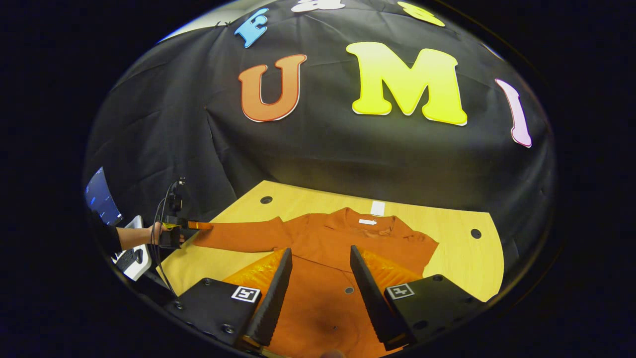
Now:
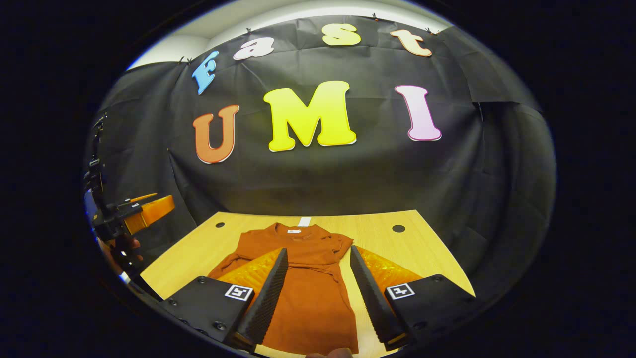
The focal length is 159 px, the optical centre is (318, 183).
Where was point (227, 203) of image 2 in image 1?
[278, 172]
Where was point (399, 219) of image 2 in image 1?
[475, 220]
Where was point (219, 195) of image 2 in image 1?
[269, 162]
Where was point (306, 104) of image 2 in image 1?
[408, 65]
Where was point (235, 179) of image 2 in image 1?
[296, 144]
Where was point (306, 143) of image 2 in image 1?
[407, 111]
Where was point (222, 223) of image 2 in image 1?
[270, 198]
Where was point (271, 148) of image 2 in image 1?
[355, 109]
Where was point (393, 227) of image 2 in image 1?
[472, 231]
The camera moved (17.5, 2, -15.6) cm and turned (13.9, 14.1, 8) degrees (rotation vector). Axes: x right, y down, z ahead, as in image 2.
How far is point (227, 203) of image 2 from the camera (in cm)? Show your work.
Match in image 1: (278, 172)
Lens distortion: too large to triangulate
Depth by eye ≈ 80.1 cm
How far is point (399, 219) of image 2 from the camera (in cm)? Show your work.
Match in image 1: (475, 220)
Lens distortion: too large to triangulate
Depth by eye ≈ 64.9 cm
